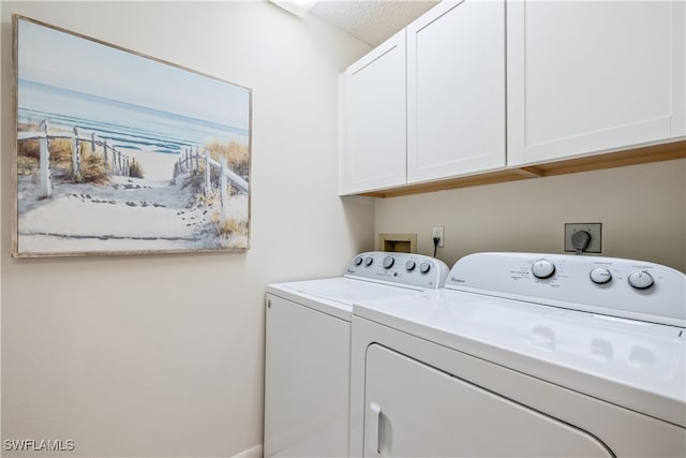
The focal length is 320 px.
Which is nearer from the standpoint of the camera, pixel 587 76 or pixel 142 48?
pixel 587 76

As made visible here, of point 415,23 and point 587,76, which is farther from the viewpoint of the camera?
point 415,23

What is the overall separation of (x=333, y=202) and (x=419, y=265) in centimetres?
65

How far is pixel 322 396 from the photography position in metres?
1.20

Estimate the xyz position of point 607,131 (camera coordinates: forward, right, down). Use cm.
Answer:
(93, 77, -29)

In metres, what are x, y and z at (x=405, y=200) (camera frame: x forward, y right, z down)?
(1.91, 0.38, -0.17)

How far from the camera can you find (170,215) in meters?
1.33

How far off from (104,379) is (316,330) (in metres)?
0.83

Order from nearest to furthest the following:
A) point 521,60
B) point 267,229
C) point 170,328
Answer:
point 521,60 → point 170,328 → point 267,229

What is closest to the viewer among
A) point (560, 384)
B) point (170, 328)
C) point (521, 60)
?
point (560, 384)

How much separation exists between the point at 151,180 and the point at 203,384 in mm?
925

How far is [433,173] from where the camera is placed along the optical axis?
1.39 metres

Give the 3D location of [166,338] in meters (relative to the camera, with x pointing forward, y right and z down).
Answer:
(1.36, -0.75, 0.46)

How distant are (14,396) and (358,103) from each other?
1.87 meters

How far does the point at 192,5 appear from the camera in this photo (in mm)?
1403

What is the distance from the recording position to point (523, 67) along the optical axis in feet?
3.60

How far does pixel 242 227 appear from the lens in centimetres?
153

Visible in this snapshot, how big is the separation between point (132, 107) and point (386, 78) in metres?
1.14

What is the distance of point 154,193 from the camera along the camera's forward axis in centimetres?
129

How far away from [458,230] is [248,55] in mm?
1369

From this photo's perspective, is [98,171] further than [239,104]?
No

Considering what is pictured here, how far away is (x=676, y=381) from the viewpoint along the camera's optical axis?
0.51m

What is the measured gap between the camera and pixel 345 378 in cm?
108
